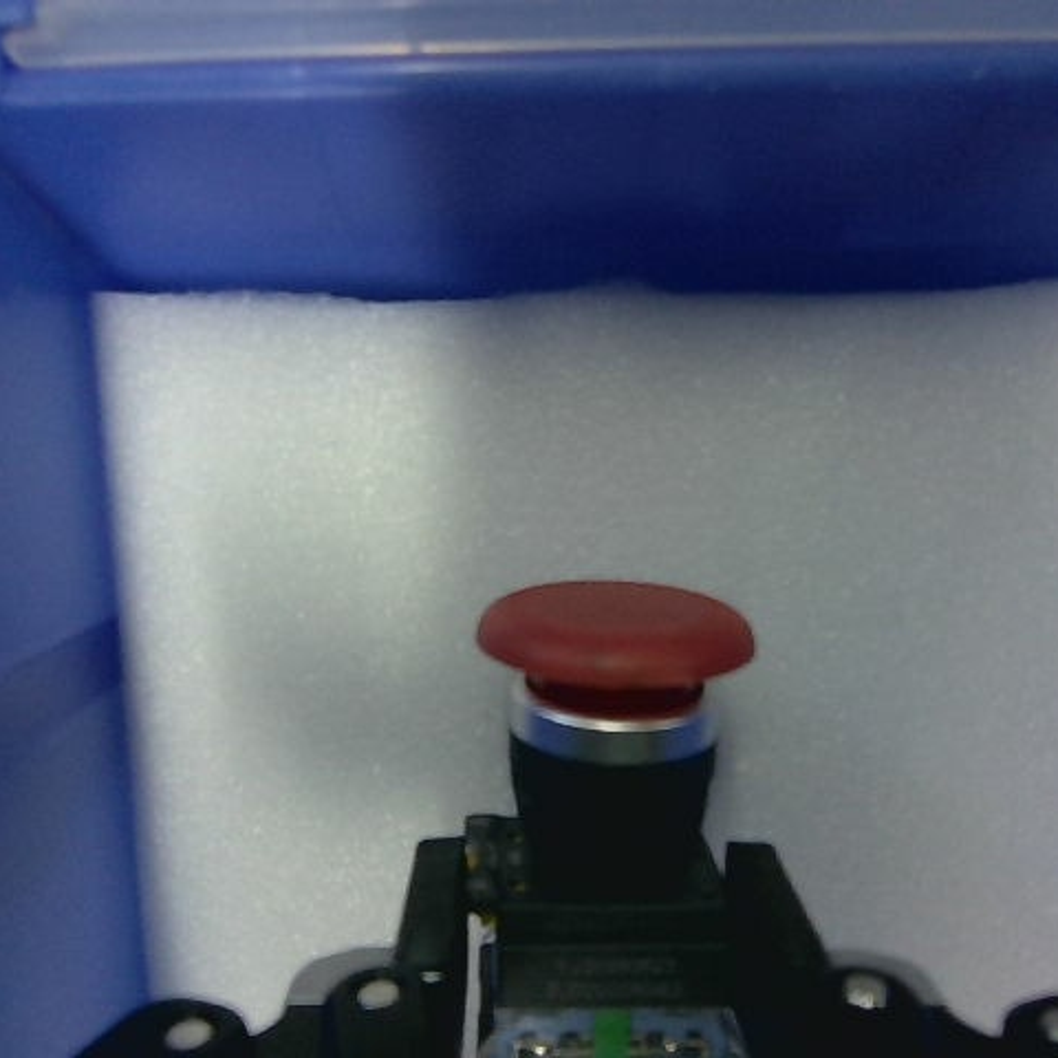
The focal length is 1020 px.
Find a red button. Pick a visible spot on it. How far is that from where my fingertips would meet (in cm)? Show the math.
Where the fingertips would meet: at (609, 899), depth: about 16.0 cm
Red button: at (580, 633), depth: about 14.5 cm
Forward = object depth - fingertip depth = 14.5 - 16.0 = -1.5 cm
Right of the fingertips: about -0.5 cm
Down from the fingertips: about -4.3 cm
Total distance = sqrt(forward^2 + right^2 + down^2) = sqrt((-1.5)^2 + (-0.5)^2 + (-4.3)^2) = 4.6 cm
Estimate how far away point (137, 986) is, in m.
0.188
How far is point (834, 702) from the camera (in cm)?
18.6
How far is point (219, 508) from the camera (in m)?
0.183
